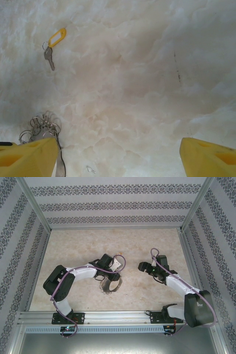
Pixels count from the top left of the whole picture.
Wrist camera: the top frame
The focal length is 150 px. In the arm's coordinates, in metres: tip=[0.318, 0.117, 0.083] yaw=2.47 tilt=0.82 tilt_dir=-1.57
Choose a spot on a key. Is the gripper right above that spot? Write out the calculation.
Key: pixel (49, 59)
Spot straight below the gripper: (156, 132)
Error right in the picture ≈ -0.200 m
Error up in the picture ≈ 0.123 m
Picture right, in the arm's axes = (cos(yaw), sin(yaw)) = (cos(2.47), sin(2.47)) = (-0.783, 0.622)
Picture up, in the arm's axes = (-sin(yaw), cos(yaw)) = (-0.622, -0.783)
Move = error right × picture right + error up × picture up = -0.200 × (-0.783, 0.622) + 0.123 × (-0.622, -0.783) = (0.080, -0.221) m
Target = tip + move = (0.318, 0.117) + (0.080, -0.221) = (0.398, -0.104) m
Distance to move = √(0.080² + (-0.221)²) = 0.235 m
Lined up (within 0.02 m)? 0.235 ≥ 0.02, so no
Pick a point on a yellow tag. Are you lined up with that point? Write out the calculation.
Yellow tag: pixel (57, 37)
Spot straight below the gripper: (156, 132)
Error right in the picture ≈ -0.179 m
Error up in the picture ≈ 0.161 m
Picture right, in the arm's axes = (cos(yaw), sin(yaw)) = (cos(2.47), sin(2.47)) = (-0.783, 0.622)
Picture up, in the arm's axes = (-sin(yaw), cos(yaw)) = (-0.622, -0.783)
Move = error right × picture right + error up × picture up = -0.179 × (-0.783, 0.622) + 0.161 × (-0.622, -0.783) = (0.040, -0.237) m
Target = tip + move = (0.318, 0.117) + (0.040, -0.237) = (0.358, -0.120) m
Distance to move = √(0.040² + (-0.237)²) = 0.240 m
Lined up (within 0.02 m)? 0.240 ≥ 0.02, so no
